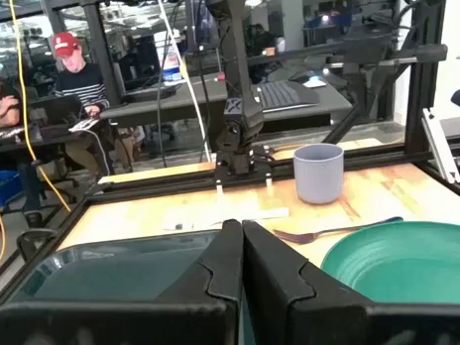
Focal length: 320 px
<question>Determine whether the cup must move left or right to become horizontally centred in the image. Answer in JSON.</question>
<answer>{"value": "left"}</answer>
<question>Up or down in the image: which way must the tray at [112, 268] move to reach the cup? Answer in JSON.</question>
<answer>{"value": "up"}</answer>
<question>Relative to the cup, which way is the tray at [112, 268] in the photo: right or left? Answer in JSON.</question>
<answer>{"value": "left"}</answer>
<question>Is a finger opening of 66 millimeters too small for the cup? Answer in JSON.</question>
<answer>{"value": true}</answer>
